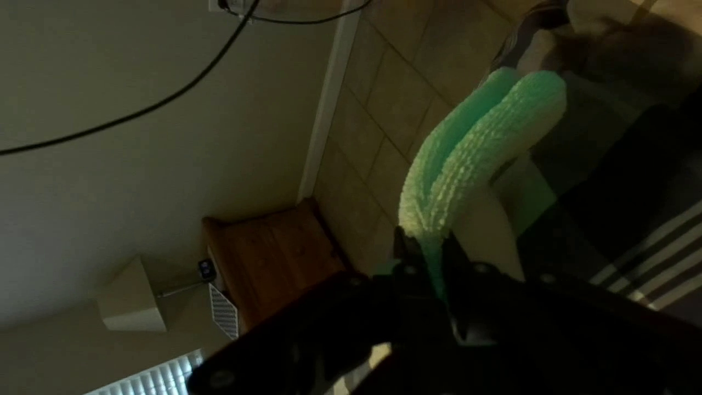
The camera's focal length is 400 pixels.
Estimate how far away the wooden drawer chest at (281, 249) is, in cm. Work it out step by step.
Real size ≈ 65.4 cm
Edges: (221, 276), (325, 230)
Size in the image = √((325 - 221)² + (276 - 230)²) = 114 px
Depth = focal length × real size / size in the image = 400 × 65.4 / 114 = 229.5 cm
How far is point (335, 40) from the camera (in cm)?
179.4
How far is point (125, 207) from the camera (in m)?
1.91
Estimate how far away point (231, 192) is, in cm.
219.8
